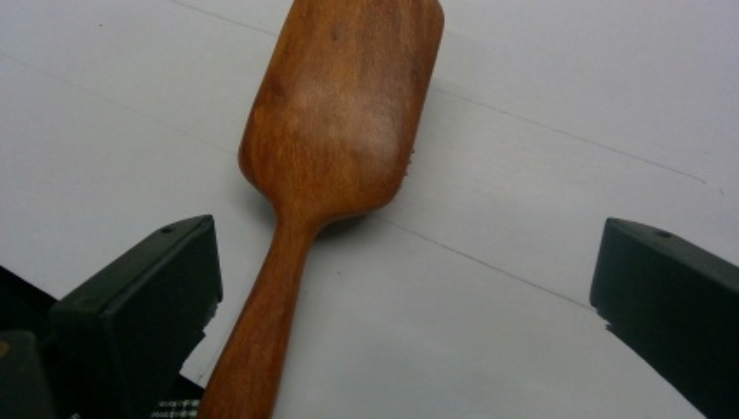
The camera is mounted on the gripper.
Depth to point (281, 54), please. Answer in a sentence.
Point (281, 54) lies at roughly 19.0 centimetres from the camera.

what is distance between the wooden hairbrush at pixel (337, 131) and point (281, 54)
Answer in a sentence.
A string stretched from the wooden hairbrush at pixel (337, 131) to point (281, 54) would measure 5.6 centimetres.

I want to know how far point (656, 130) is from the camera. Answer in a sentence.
From where the picture was taken, point (656, 130) is about 21.7 centimetres away.

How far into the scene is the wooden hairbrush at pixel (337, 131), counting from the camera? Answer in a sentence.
The camera is separated from the wooden hairbrush at pixel (337, 131) by 17.1 centimetres.

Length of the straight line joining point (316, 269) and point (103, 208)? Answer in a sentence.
Point (316, 269) and point (103, 208) sit about 12.7 centimetres from each other.

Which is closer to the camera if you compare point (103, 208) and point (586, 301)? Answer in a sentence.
Of the two, point (103, 208) and point (586, 301), the one nearest the camera is point (586, 301).

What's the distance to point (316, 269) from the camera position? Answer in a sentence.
In camera coordinates, point (316, 269) has a depth of 19.1 centimetres.

